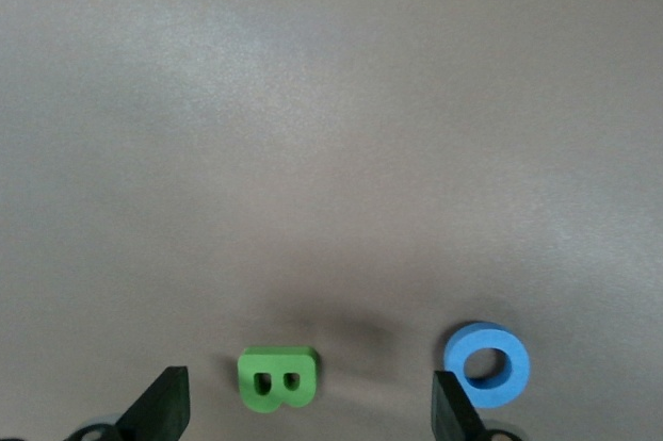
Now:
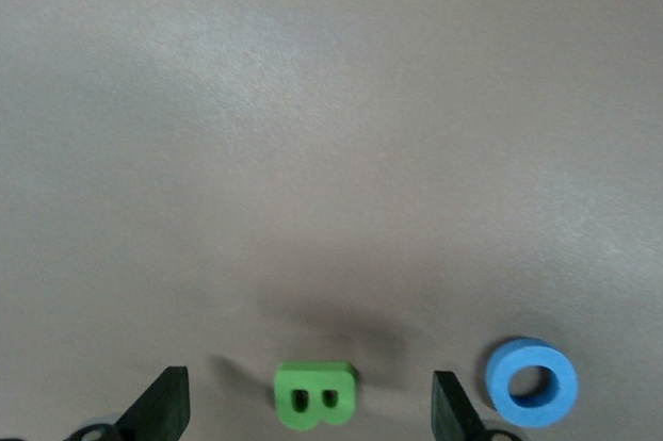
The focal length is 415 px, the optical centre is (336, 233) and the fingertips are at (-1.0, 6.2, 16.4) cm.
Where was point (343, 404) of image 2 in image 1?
[305, 386]
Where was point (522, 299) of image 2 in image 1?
[479, 285]
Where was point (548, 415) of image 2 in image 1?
[502, 396]
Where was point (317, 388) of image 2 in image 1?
[280, 371]
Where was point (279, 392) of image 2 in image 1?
[243, 375]
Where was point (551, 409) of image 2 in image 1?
[505, 390]
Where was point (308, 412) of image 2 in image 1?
[270, 395]
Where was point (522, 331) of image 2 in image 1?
[478, 315]
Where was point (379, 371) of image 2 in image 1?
[342, 355]
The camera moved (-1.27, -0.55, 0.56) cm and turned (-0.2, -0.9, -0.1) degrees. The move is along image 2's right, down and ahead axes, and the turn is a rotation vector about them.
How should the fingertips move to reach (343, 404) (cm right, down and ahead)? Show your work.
Same point in image 1: (305, 386)
Lens distortion: small
Corrected for the turn = (305, 386) rotated by (0.2, 0.9, 0.1) degrees = (311, 384)
Shift in x = 311 - 343 = -32 px
Pixels from centre = 311 - 336 = -25 px
Depth = (focal length * move right - pixels from centre * move ahead) / shift = (415 * (-1.27) - (-25) * 0.56) / (-32) = (-527.05 - (-14)) / (-32) = -513.05 / (-32) = 16.0 cm
Right of the camera = (x - centre x) * depth / focal length = (343 - 336) * 16.0 / 415 = 0.3 cm
Down from the camera = (y - centre y) * depth / focal length = (404 - 233) * 16.0 / 415 = 6.6 cm
From the fingertips = (right, down, depth) - fingertips = (0.3, 6.6, 16.0) - (-1.0, 6.2, 16.4) = (1.3, 0.4, -0.4) cm
Between the fingers? yes
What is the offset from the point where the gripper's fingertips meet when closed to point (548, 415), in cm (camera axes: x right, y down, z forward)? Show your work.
Same point in image 1: (502, 396)
Lens distortion: small
Corrected for the turn = (502, 396) rotated by (0.2, 0.9, 0.1) degrees = (509, 396)
Shift in x = 509 - 548 = -39 px
Pixels from centre = 509 - 336 = 173 px
Depth = (focal length * move right - pixels from centre * move ahead) / shift = (415 * (-1.27) - 173 * 0.56) / (-39) = (-527.05 - 96.88) / (-39) = -623.93 / (-39) = 16.0 cm
Right of the camera: about 8.3 cm
Down from the camera: about 7.1 cm
From the fingertips = (right, down, depth) - fingertips = (8.3, 7.1, 16.0) - (-1.0, 6.2, 16.4) = (9.3, 0.9, -0.4) cm
Between the fingers? no
